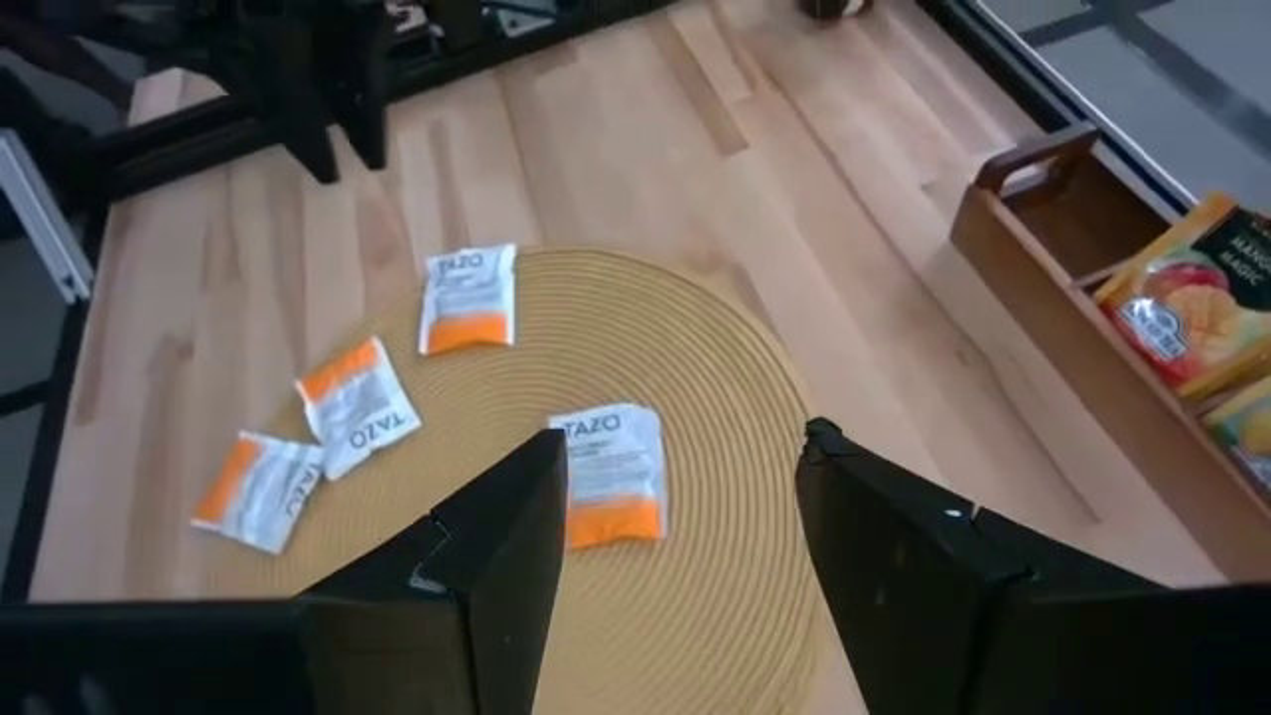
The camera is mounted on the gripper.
| object width the orange-and-white square tea sachet located at (360, 414) | 6.2 cm |
